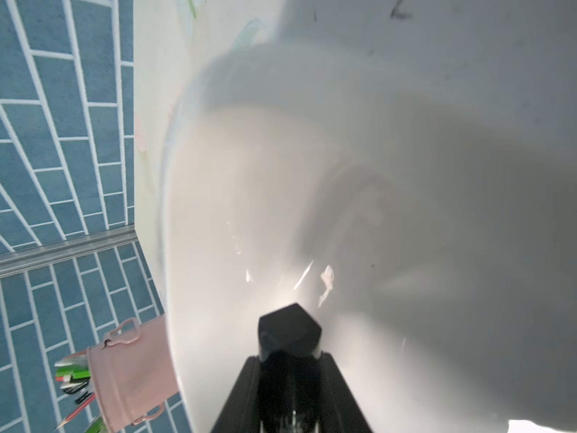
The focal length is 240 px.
Does the camera see the surface at 538,409 at a greater distance than the surface at 170,95? no
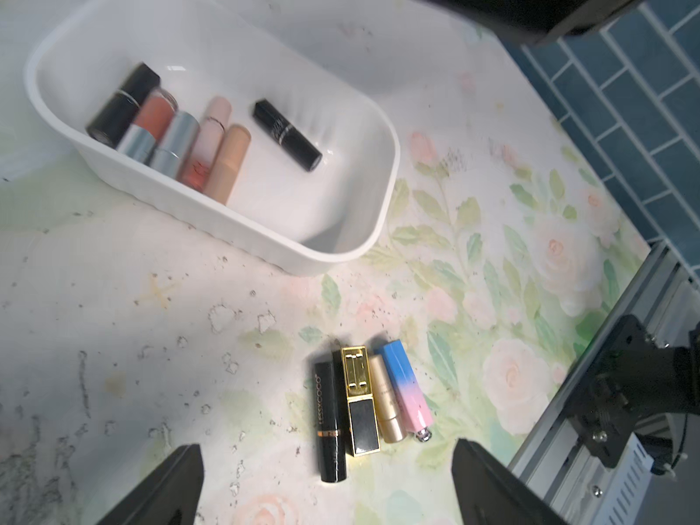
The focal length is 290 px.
Does the camera see the surface at 624,354 at a greater distance than the surface at 25,415? yes
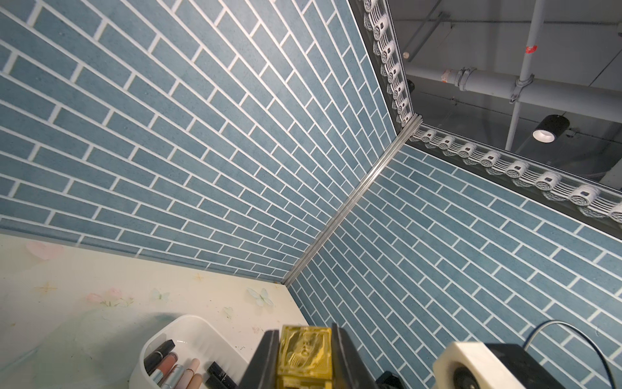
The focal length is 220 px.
Does the camera see the surface at 396,188 at a greater distance than the surface at 109,364? yes
